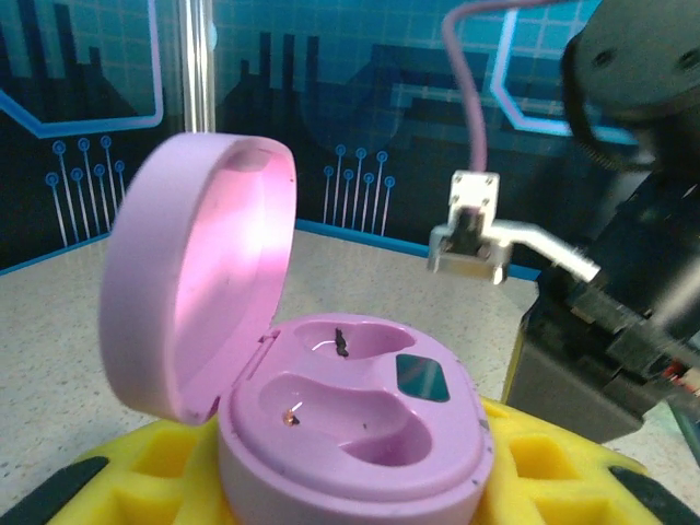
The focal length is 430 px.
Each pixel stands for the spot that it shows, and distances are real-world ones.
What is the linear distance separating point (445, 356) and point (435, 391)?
0.052ft

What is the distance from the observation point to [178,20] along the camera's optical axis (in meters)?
0.70

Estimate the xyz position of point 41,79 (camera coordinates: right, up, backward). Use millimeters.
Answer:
(-381, 225, -519)

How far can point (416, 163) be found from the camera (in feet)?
2.25

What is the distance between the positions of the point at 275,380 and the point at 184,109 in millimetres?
801

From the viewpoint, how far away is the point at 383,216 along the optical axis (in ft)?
2.41

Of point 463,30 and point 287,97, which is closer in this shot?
point 463,30

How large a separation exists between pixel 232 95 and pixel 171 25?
138 millimetres

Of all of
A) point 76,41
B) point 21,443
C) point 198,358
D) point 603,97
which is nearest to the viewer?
point 198,358

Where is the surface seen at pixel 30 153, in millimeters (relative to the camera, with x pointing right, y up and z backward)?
(-400, 135, -526)

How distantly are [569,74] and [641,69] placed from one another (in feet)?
0.09

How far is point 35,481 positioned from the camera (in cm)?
26.2

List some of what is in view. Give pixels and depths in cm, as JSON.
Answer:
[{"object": "purple charging case", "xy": [350, 438], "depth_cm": 5.7}]

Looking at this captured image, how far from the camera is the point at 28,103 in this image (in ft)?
1.69

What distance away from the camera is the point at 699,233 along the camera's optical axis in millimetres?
168

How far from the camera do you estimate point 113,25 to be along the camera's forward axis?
23.32 inches

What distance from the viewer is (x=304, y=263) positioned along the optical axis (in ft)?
1.96

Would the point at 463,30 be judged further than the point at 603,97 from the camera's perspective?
Yes
